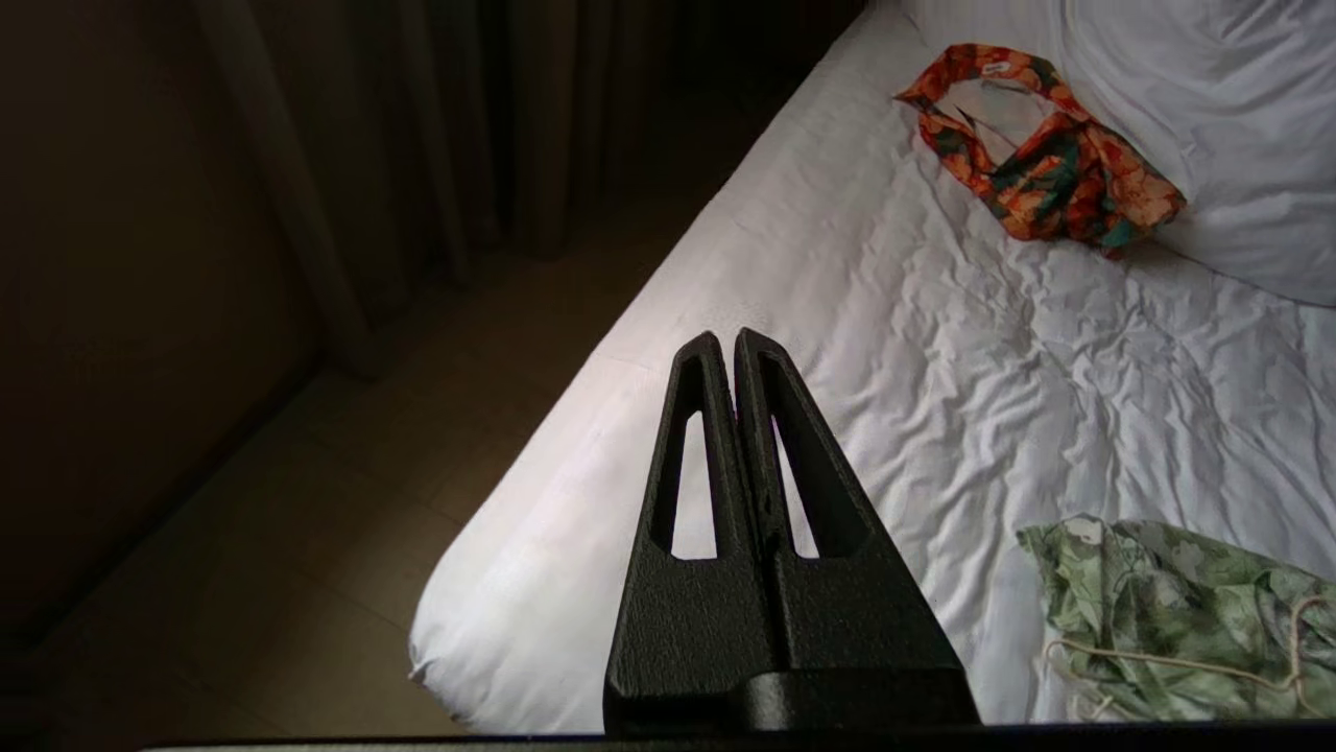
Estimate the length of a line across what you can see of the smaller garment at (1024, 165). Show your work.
Physical span ≈ 19.1 cm
Opposite edges: (987, 203), (1082, 108)
Span in pixels = sqrt((1082 - 987)^2 + (203 - 108)^2) = 134 px
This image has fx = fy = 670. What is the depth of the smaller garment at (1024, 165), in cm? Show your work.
Depth = focal length * physical span / span in pixels = 670 * 19.1 / 134 = 95.5 cm
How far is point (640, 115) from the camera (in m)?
1.712
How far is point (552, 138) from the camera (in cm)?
135.3
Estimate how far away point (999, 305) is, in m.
0.921
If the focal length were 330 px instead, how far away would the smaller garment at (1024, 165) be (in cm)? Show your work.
Depth = focal length * physical span / span in pixels = 330 * 19.1 / 134 = 47.0 cm
